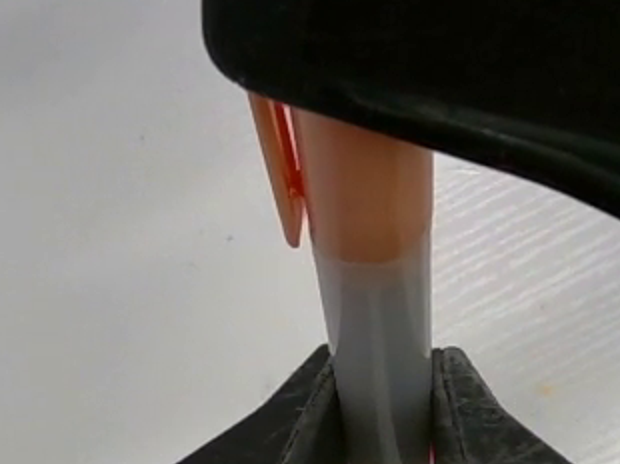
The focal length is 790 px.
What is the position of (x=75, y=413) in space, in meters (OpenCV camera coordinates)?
(-0.079, 0.062, 0.276)

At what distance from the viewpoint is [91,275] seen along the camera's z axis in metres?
0.282

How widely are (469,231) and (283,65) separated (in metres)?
0.209

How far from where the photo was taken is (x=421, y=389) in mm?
116

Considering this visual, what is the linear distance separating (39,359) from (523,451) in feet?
0.734

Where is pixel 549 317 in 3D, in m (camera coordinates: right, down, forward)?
(0.086, 0.030, 0.272)

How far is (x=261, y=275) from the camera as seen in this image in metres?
0.279

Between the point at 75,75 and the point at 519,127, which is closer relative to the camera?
the point at 519,127

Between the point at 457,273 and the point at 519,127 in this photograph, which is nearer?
the point at 519,127

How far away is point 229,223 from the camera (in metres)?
0.282

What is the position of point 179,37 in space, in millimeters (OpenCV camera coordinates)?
(-45, -69, 291)

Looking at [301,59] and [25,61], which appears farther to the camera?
[25,61]

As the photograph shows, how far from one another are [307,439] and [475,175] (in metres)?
0.200

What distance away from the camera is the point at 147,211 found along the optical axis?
28.4cm

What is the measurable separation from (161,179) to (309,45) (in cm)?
21.6

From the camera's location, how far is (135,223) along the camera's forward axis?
0.283 metres

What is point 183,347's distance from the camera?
277 mm

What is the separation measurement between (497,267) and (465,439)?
19.0 centimetres

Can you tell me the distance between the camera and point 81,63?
292 millimetres

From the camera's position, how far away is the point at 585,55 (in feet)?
0.203

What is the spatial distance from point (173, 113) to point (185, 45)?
2.5cm
